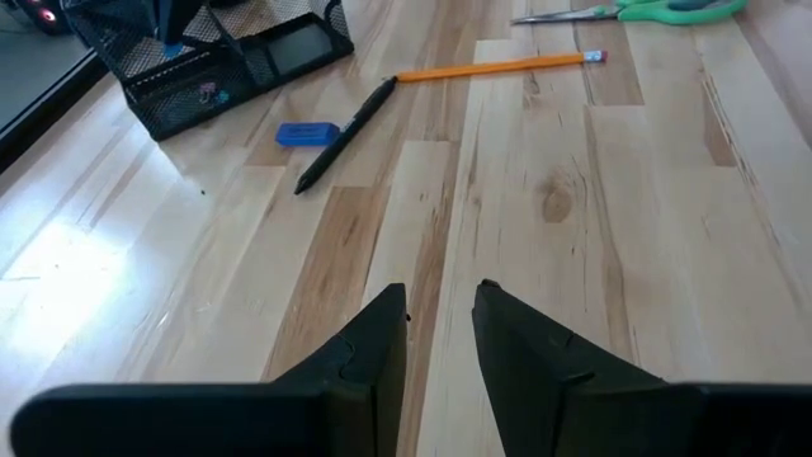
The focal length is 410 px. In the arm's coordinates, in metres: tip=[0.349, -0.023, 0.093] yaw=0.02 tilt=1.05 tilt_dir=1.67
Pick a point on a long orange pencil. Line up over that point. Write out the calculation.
Long orange pencil: at (593, 56)
Spot straight below the gripper: (463, 416)
Error right in the picture ≈ 0.129 m
Error up in the picture ≈ 0.270 m
Picture right, in the arm's axes = (cos(yaw), sin(yaw)) = (cos(0.02), sin(0.02)) = (1.000, 0.020)
Picture up, in the arm's axes = (-sin(yaw), cos(yaw)) = (-0.020, 1.000)
Move = error right × picture right + error up × picture up = 0.129 × (1.000, 0.020) + 0.270 × (-0.020, 1.000) = (0.124, 0.273) m
New position = tip + move = (0.349, -0.023) + (0.124, 0.273) = (0.473, 0.250) m
Length of the move = √(0.124² + 0.273²) = 0.300 m
Lined up before the move (within 0.02 m)? 0.300 ≥ 0.02, so no
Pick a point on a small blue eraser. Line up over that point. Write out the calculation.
Small blue eraser: at (297, 133)
Spot straight below the gripper: (463, 416)
Error right in the picture ≈ -0.112 m
Error up in the picture ≈ 0.211 m
Picture right, in the arm's axes = (cos(yaw), sin(yaw)) = (cos(0.02), sin(0.02)) = (1.000, 0.020)
Picture up, in the arm's axes = (-sin(yaw), cos(yaw)) = (-0.020, 1.000)
Move = error right × picture right + error up × picture up = -0.112 × (1.000, 0.020) + 0.211 × (-0.020, 1.000) = (-0.116, 0.209) m
New position = tip + move = (0.349, -0.023) + (-0.116, 0.209) = (0.233, 0.186) m
Length of the move = √((-0.116)² + 0.209²) = 0.239 m
Lined up before the move (within 0.02 m)? 0.239 ≥ 0.02, so no
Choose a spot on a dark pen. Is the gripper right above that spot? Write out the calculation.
Dark pen: at (373, 103)
Spot straight below the gripper: (463, 416)
Error right in the picture ≈ -0.052 m
Error up in the picture ≈ 0.239 m
Picture right, in the arm's axes = (cos(yaw), sin(yaw)) = (cos(0.02), sin(0.02)) = (1.000, 0.020)
Picture up, in the arm's axes = (-sin(yaw), cos(yaw)) = (-0.020, 1.000)
Move = error right × picture right + error up × picture up = -0.052 × (1.000, 0.020) + 0.239 × (-0.020, 1.000) = (-0.057, 0.238) m
New position = tip + move = (0.349, -0.023) + (-0.057, 0.238) = (0.292, 0.215) m
Length of the move = √((-0.057)² + 0.238²) = 0.245 m
Lined up (within 0.02 m)? 0.245 ≥ 0.02, so no
